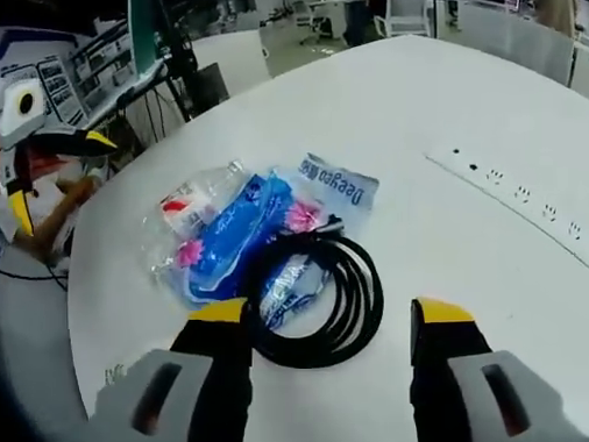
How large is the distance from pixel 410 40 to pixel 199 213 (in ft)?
2.740

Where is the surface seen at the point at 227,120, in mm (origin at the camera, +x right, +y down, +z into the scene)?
(-137, -193, 443)

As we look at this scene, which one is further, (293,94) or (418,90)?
(293,94)

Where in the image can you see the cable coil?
(325, 298)

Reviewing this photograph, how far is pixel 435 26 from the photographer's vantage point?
2113mm

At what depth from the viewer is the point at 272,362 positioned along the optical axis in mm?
171

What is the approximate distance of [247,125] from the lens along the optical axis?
40.9 cm

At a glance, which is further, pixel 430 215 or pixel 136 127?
pixel 136 127

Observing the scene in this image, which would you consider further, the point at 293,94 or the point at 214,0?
the point at 214,0

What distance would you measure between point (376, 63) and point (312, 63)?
17.5 centimetres

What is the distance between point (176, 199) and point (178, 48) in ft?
1.559

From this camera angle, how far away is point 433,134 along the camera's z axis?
27.8 cm

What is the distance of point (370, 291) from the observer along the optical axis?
18.6 cm

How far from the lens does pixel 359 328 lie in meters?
0.172

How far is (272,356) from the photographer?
16.6 centimetres

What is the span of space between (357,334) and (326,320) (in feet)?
0.090

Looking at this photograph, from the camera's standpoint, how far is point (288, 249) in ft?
0.658

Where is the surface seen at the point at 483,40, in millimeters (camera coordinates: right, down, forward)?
(1769, -1694, 1316)
